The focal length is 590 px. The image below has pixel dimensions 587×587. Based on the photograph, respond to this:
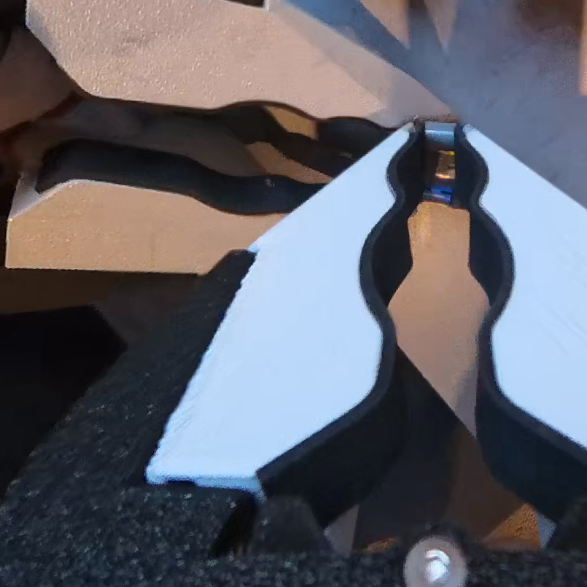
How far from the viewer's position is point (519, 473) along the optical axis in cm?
7.3

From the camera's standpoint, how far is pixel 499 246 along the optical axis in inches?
3.64

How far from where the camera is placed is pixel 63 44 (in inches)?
4.63

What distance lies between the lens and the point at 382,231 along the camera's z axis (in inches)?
3.88

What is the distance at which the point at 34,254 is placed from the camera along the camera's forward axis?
148 millimetres
